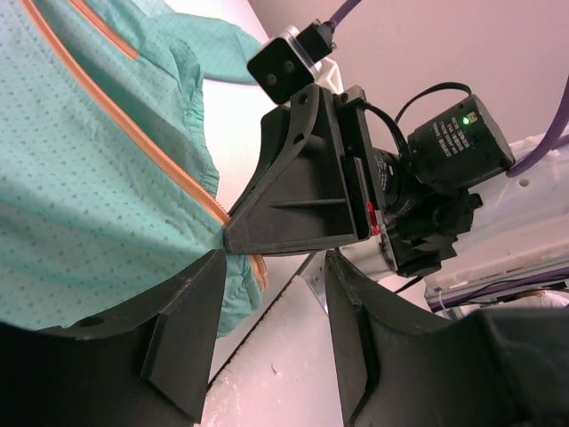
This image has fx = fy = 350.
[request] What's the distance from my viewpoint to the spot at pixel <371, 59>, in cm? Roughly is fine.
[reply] Maybe 67 centimeters.
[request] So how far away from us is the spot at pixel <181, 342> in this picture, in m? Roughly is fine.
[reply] 0.09 meters from the camera.
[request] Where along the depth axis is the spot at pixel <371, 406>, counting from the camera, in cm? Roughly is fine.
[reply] Depth: 7 centimeters.
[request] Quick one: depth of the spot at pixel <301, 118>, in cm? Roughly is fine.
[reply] It's roughly 22 centimeters from the lens.
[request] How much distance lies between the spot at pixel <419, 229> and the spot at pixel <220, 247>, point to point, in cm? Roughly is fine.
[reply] Around 22 centimeters, point to point.
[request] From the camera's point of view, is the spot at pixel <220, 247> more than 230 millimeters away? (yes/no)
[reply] no
